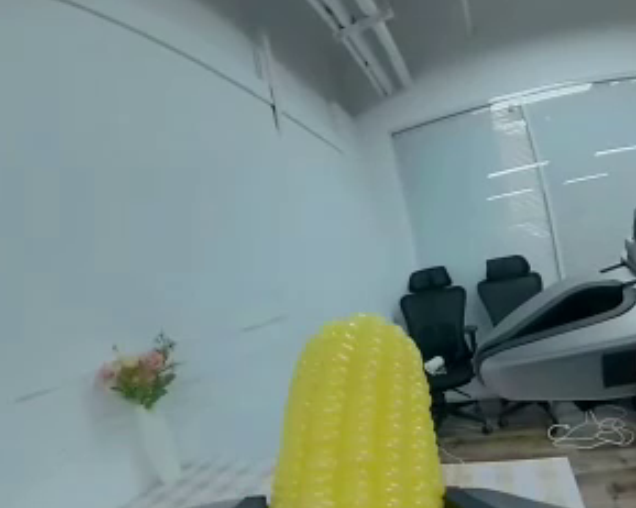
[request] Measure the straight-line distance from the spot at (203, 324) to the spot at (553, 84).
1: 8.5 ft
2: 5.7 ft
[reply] 1
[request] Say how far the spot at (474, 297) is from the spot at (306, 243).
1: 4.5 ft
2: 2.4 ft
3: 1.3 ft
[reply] 1
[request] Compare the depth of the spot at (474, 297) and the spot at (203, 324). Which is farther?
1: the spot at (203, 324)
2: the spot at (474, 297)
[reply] 2
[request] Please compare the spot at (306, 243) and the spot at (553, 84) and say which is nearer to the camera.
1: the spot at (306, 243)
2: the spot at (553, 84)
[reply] 1
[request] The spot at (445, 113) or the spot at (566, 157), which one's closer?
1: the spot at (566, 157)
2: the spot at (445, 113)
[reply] 1
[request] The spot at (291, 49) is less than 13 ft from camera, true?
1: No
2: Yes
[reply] 2
